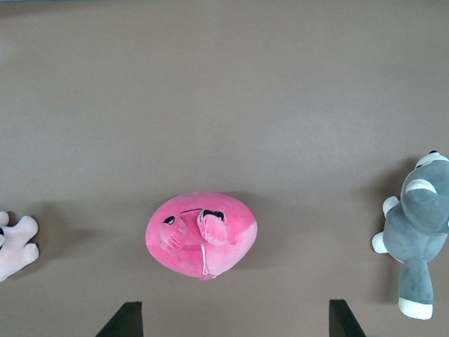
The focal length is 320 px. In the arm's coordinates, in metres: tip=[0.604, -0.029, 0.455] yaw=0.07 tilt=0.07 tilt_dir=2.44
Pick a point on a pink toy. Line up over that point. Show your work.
Pink toy: at (201, 232)
Going straight down, the gripper lands at: (261, 206)
Gap right in the image ≈ -0.079 m
Gap up in the image ≈ -0.015 m
Image right, in the arm's axes = (cos(yaw), sin(yaw)) = (cos(0.07), sin(0.07)) = (0.998, 0.070)
Image up, in the arm's axes = (-sin(yaw), cos(yaw)) = (-0.070, 0.998)
Move = gap right × image right + gap up × image up = -0.079 × (0.998, 0.070) + (-0.015) × (-0.070, 0.998) = (-0.078, -0.020) m
Goal = tip + move = (0.604, -0.029) + (-0.078, -0.020) = (0.526, -0.049) m
Length of the move = √((-0.078)² + (-0.020)²) = 0.081 m
Already lined up (within 0.02 m)? 0.081 ≥ 0.02, so no
